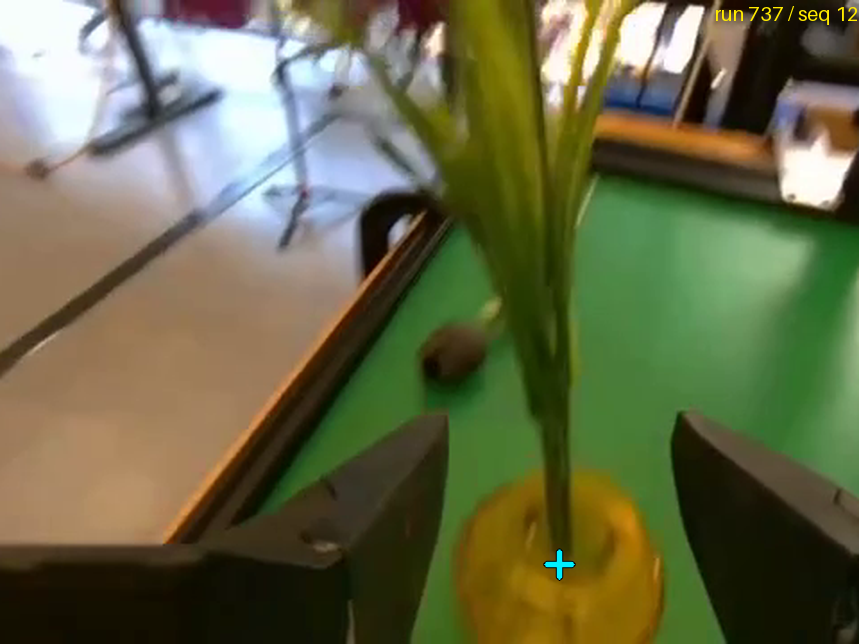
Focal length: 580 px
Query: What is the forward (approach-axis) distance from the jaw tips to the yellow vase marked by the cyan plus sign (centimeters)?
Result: 5.3 cm.
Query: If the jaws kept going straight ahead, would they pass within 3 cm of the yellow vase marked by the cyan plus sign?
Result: Nope.
